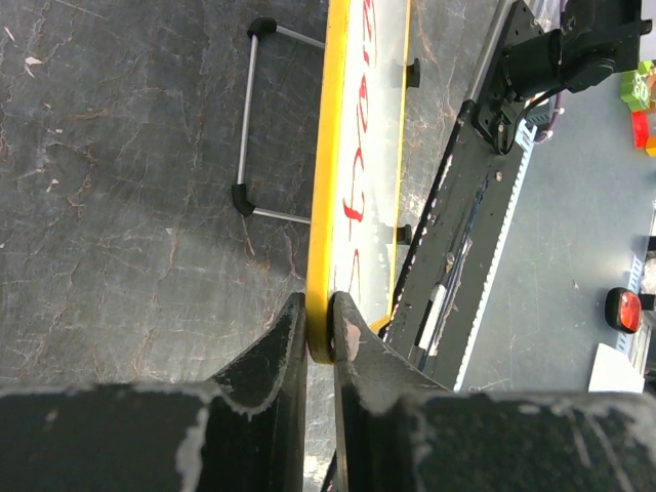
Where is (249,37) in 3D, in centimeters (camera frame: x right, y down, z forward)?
(-6.1, -16.3, 34.5)

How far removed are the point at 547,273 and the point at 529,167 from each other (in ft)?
0.463

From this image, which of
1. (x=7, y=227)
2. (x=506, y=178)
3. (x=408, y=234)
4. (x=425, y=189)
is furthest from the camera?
(x=506, y=178)

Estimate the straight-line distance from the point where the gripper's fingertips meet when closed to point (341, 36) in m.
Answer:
0.084

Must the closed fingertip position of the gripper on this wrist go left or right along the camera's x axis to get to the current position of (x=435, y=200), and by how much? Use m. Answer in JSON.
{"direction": "right", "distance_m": 0.115}

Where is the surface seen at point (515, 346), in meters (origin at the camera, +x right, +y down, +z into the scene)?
(0.228, 0.123, 0.538)

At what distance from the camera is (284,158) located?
1.183ft

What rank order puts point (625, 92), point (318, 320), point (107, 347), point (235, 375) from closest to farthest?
1. point (235, 375)
2. point (318, 320)
3. point (107, 347)
4. point (625, 92)

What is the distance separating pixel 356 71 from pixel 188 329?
22.7 centimetres

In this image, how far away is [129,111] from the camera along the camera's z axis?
11.54 inches

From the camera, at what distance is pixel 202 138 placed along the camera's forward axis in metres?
0.321

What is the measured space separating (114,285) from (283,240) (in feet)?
0.424

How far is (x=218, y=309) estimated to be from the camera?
324 mm

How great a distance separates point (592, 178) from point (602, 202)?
0.044 meters

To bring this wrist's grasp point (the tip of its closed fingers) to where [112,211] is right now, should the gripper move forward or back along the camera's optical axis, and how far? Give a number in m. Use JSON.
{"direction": "forward", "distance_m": 0.136}

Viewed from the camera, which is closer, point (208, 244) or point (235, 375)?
point (235, 375)

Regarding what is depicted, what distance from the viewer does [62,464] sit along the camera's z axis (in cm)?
3.1

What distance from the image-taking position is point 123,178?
0.950 feet

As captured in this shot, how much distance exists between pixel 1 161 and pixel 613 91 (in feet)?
2.718

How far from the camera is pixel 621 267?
2.346ft

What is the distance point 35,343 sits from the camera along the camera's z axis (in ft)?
0.849

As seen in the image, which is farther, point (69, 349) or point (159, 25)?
point (159, 25)

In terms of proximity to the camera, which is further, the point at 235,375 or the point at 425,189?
the point at 425,189

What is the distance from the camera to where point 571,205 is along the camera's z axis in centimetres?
62.7

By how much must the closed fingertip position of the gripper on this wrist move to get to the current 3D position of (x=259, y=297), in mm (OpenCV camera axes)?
(-50, 21, 195)

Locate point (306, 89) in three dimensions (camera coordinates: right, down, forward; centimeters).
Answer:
(-1.8, -13.2, 37.5)

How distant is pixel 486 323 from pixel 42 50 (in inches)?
18.71
